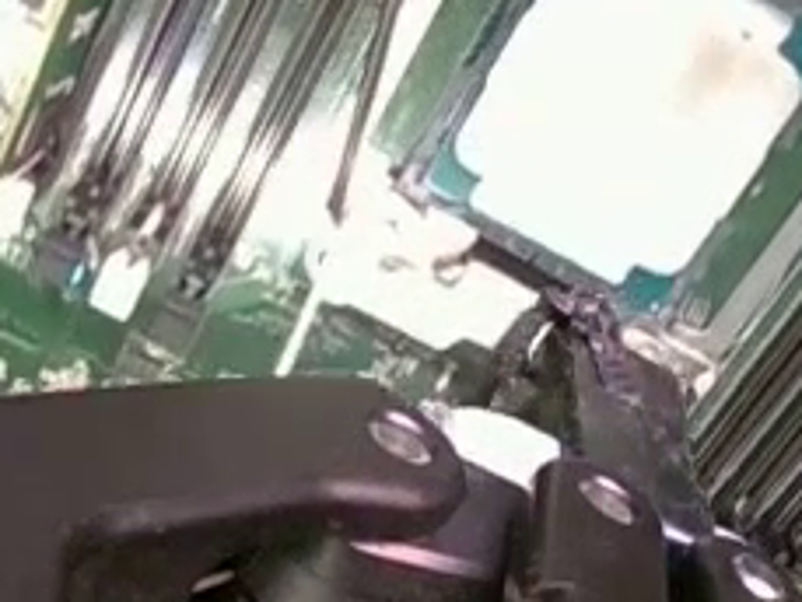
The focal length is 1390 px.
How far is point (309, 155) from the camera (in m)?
0.227
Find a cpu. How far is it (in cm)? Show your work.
Location: (653, 99)
Endpoints: (511, 36), (745, 184)
Apparent size = √((745 - 511)² + (184 - 36)²) = 277 px
Physical size ≈ 4.4 cm
Distance = focal length × physical size / apparent size = 1390 × 4.4 / 277 = 22.1 cm
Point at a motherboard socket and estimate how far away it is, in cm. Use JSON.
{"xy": [425, 201], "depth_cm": 22.7}
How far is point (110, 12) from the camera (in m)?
0.212
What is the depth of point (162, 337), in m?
0.247
